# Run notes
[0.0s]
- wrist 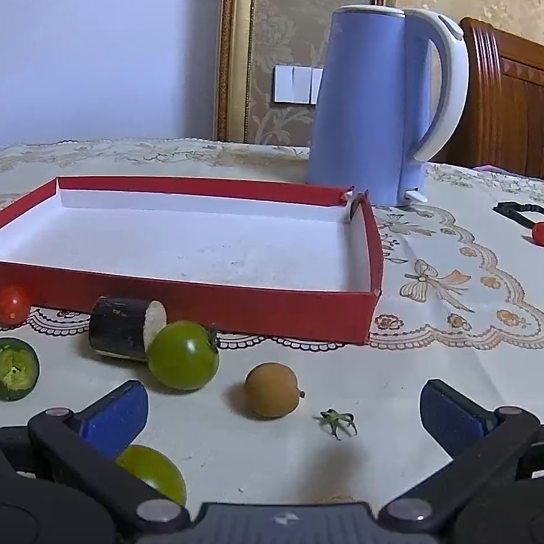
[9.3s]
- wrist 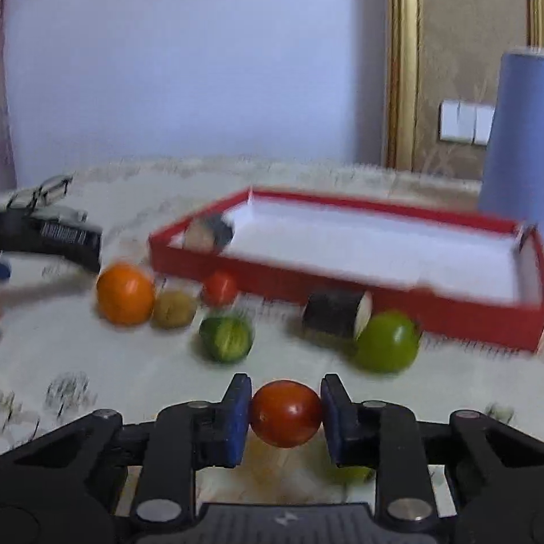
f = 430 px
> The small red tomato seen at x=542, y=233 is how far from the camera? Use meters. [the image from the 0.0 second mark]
~0.415 meters
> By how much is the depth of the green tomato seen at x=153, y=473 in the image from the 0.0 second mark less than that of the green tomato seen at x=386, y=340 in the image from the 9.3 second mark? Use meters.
0.097 meters
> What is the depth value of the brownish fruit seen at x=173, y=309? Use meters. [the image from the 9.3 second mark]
~0.274 meters
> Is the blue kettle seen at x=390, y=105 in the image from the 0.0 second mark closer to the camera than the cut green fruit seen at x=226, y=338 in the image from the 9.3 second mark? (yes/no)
no
